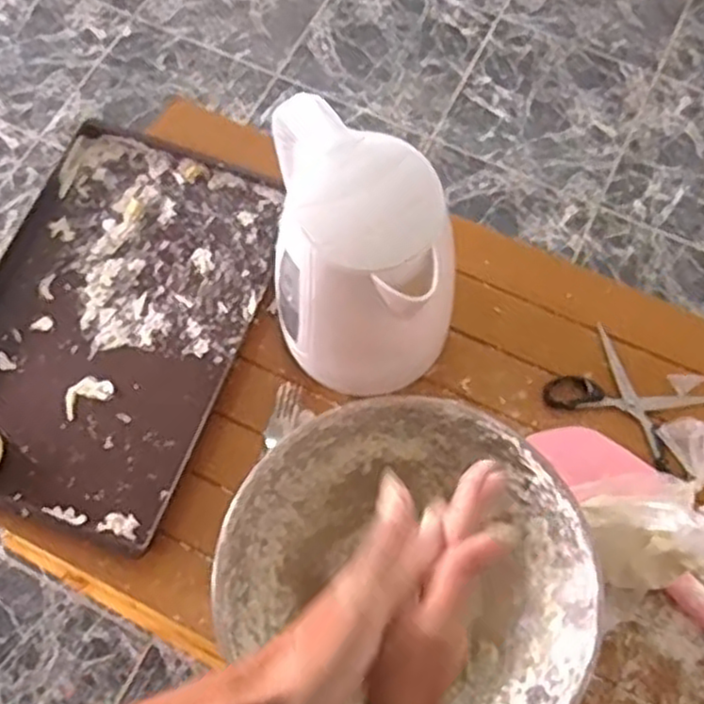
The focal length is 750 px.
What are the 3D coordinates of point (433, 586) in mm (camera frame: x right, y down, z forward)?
(42, 120, 381)

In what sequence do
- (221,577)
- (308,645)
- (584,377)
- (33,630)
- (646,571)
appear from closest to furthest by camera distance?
(308,645)
(221,577)
(646,571)
(584,377)
(33,630)

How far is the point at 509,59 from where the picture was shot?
68.17 inches

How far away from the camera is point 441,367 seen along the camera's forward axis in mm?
687

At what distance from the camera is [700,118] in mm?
1665

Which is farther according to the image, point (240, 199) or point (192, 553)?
point (240, 199)

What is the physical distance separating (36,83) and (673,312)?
156.4 cm

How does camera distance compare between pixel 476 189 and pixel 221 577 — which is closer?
pixel 221 577

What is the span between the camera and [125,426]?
2.152 feet

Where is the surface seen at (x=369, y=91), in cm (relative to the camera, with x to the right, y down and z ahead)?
(4.1, -59.6, 171.8)

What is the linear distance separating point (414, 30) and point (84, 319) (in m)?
1.37

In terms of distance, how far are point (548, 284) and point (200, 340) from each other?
0.33m

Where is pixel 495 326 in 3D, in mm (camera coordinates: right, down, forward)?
(133, -24, 695)

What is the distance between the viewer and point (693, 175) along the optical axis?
1.61 meters

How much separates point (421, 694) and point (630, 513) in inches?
10.65

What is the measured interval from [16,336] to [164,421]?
6.47 inches

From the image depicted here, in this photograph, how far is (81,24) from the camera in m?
1.78

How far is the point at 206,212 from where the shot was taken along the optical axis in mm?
734

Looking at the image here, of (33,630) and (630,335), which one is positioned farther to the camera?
(33,630)

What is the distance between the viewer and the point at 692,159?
5.352 feet

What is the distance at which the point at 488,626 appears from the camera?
593 millimetres

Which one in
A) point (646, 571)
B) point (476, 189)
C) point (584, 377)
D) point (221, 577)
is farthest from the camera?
point (476, 189)

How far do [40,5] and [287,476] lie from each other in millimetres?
1686
